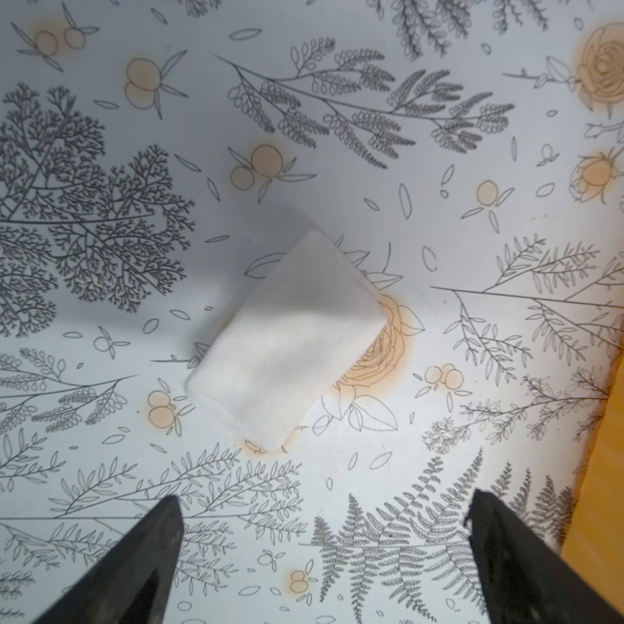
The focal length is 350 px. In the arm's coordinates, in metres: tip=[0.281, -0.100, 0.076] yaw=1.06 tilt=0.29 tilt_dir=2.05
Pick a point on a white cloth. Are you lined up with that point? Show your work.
White cloth: at (289, 347)
Where the gripper would land: (302, 405)
Gap right in the picture ~ -0.005 m
Gap up in the picture ~ 0.025 m
Picture right, in the arm's axes = (cos(yaw), sin(yaw)) = (cos(1.06), sin(1.06)) = (0.489, 0.872)
Picture up, in the arm's axes = (-sin(yaw), cos(yaw)) = (-0.872, 0.489)
Move = gap right * picture right + gap up * picture up = -0.005 * (0.489, 0.872) + 0.025 * (-0.872, 0.489) = (-0.024, 0.008) m
New position = tip + move = (0.281, -0.100) + (-0.024, 0.008) = (0.257, -0.092) m
Length of the move = sqrt((-0.024)**2 + 0.008**2) = 0.025 m
Lined up (within 0.02 m)? 0.025 >= 0.02, so no
